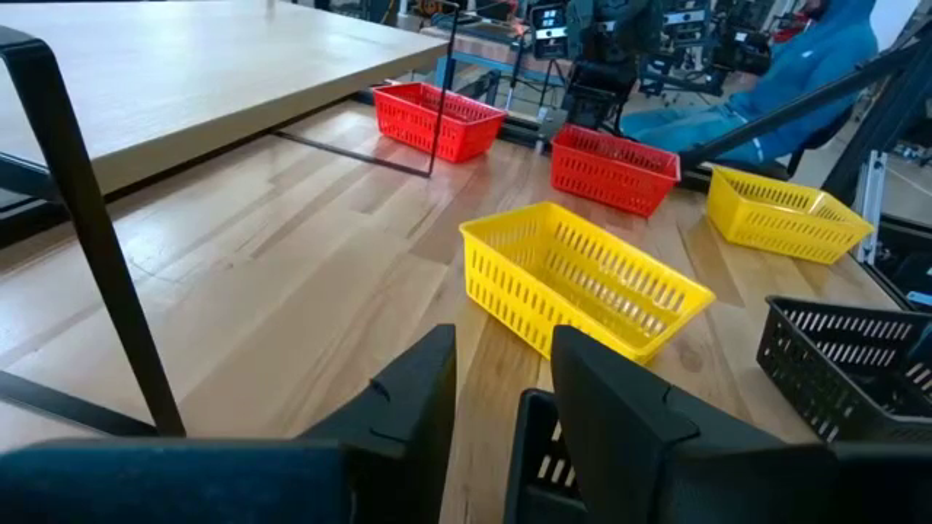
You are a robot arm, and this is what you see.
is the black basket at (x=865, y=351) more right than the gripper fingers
yep
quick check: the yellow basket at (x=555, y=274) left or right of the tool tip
Right, judging by the image.
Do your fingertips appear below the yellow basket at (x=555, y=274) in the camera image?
Yep.
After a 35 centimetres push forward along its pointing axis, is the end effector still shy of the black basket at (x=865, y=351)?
nope
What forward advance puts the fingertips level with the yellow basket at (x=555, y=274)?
Still 0.282 metres.
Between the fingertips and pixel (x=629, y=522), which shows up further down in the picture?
In the picture, pixel (x=629, y=522) appears further down.
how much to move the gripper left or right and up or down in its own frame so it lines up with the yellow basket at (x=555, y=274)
It's 0.063 metres right and 0.089 metres down.
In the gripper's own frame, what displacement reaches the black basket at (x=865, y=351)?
It's 0.304 metres right, 0.135 metres down and 0.230 metres forward.
